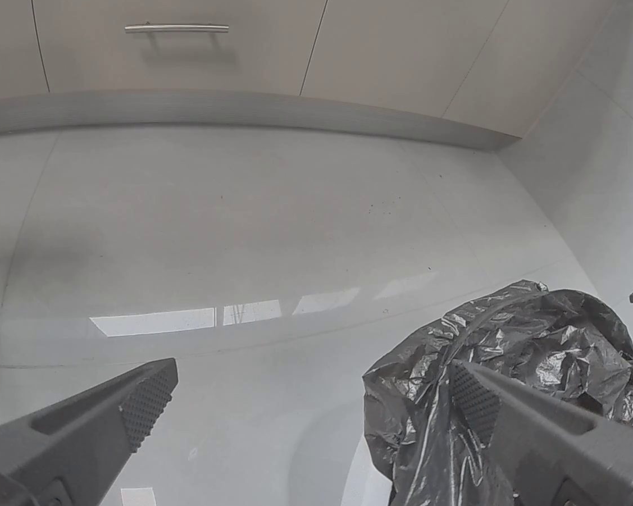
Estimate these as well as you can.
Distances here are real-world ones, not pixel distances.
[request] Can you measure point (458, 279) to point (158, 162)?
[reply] About 59.4 centimetres.
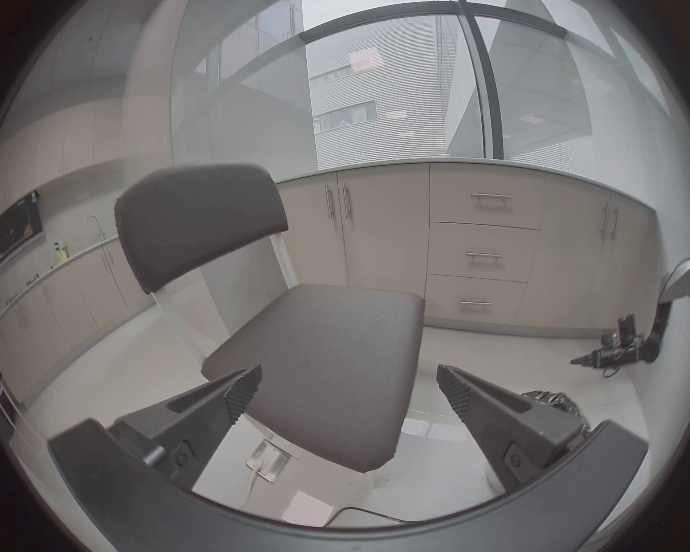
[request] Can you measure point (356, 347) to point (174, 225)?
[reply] About 37.9 centimetres.
